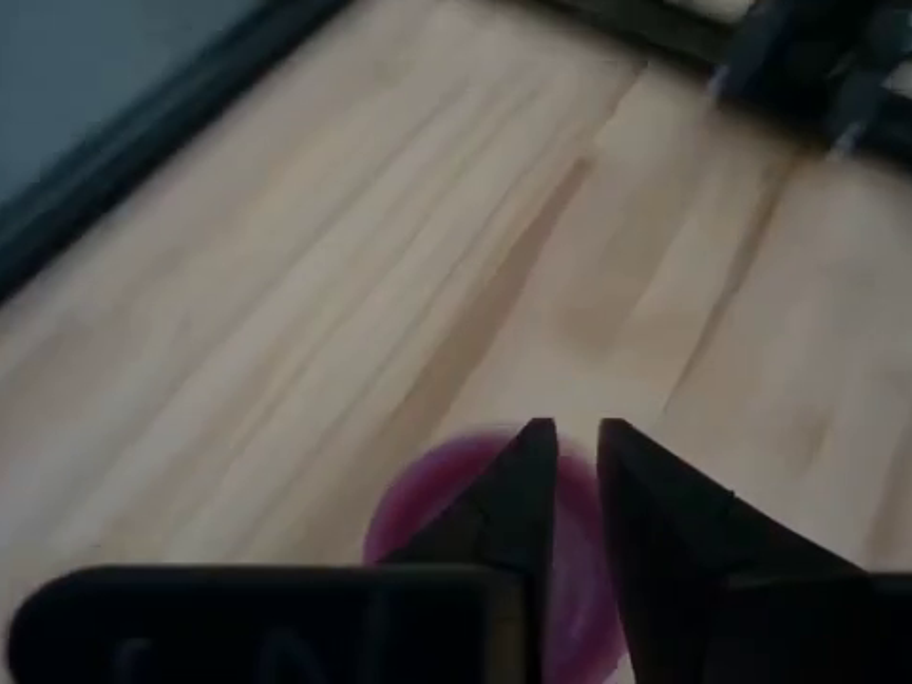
Relative to the gripper, where exactly is the pink bowl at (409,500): left/right, above/below, ahead/behind, in cm? No need to be exact.
left: 7, down: 10, forward: 14
